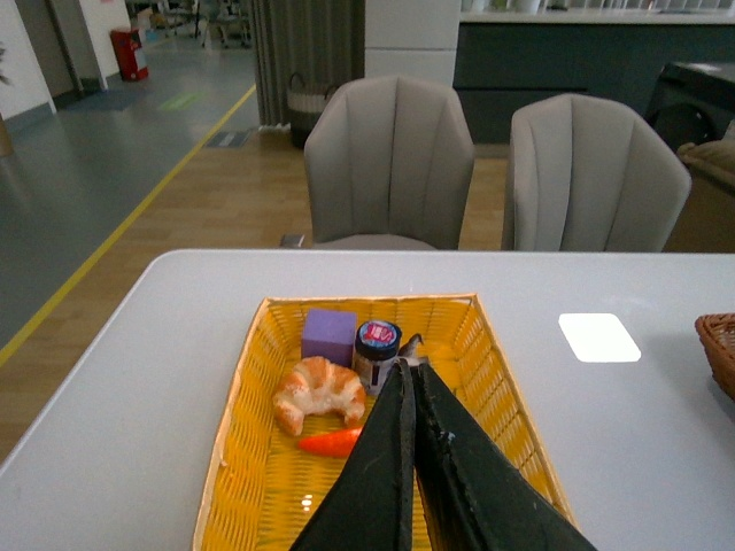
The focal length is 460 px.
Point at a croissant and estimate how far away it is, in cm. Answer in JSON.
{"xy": [319, 387], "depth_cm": 47.1}
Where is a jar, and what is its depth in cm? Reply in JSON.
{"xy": [379, 338], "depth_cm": 47.6}
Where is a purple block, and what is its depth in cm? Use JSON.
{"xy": [327, 335], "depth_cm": 50.7}
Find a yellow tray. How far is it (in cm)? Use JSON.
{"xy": [264, 487], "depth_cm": 41.7}
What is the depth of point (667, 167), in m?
1.084
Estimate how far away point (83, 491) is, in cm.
43.4
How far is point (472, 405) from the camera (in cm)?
49.9
